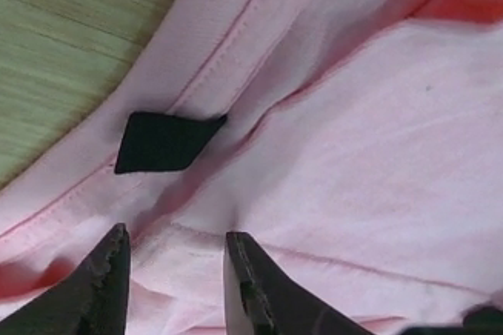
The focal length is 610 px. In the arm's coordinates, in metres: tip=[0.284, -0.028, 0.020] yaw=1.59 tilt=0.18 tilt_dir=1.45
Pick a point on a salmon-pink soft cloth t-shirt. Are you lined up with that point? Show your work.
Salmon-pink soft cloth t-shirt: at (426, 13)
Where the gripper would land: (179, 238)
Error right in the image ≈ 0.045 m
Error up in the image ≈ 0.062 m
Image right, in the arm's axes = (cos(yaw), sin(yaw)) = (cos(1.59), sin(1.59)) = (-0.019, 1.000)
Image up, in the arm's axes = (-sin(yaw), cos(yaw)) = (-1.000, -0.019)
Move = error right × image right + error up × image up = 0.045 × (-0.019, 1.000) + 0.062 × (-1.000, -0.019) = (-0.063, 0.044) m
New position = tip + move = (0.284, -0.028) + (-0.063, 0.044) = (0.221, 0.016) m
Length of the move = √((-0.063)² + 0.044²) = 0.077 m
Lined up (within 0.02 m)? 0.077 ≥ 0.02, so no
